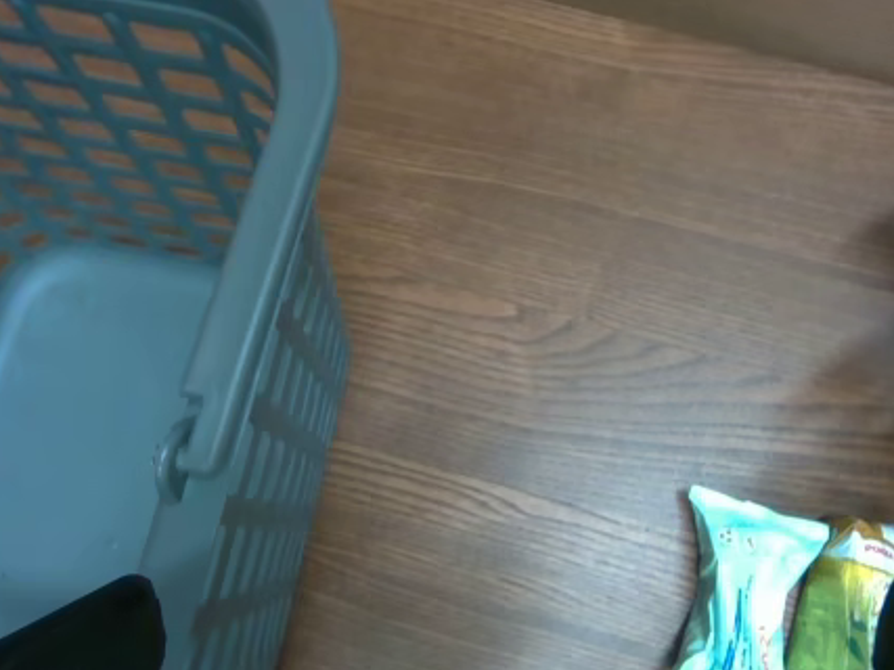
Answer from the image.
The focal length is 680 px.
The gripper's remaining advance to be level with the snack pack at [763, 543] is 0.26 m.
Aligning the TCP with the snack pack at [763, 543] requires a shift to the right.
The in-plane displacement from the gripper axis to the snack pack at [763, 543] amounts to 0.16 m to the right and 0.20 m down.
